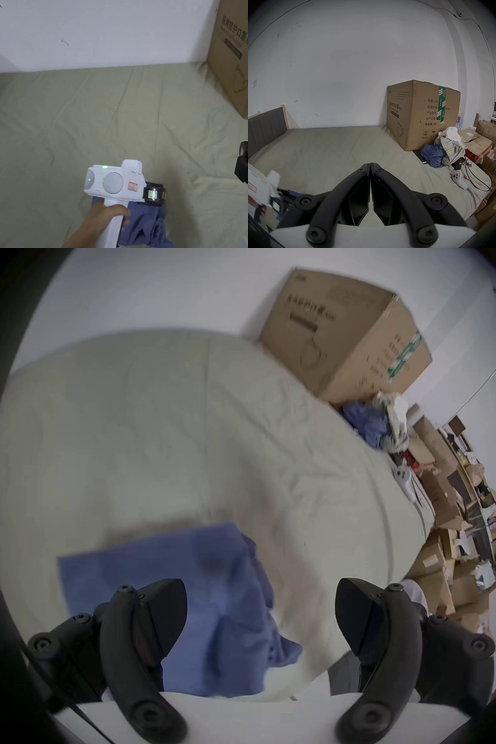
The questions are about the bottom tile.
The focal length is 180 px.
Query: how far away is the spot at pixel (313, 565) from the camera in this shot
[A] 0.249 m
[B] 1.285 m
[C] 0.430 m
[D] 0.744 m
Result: A
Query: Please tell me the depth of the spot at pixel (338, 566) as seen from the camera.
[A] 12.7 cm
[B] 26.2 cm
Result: B
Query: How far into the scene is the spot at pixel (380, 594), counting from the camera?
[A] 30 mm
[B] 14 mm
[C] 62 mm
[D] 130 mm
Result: C
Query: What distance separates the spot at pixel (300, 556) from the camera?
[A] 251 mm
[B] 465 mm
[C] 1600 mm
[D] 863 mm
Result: A
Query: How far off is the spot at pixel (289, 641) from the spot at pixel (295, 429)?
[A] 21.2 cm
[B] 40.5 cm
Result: B
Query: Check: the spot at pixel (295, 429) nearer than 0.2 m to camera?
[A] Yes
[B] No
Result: B
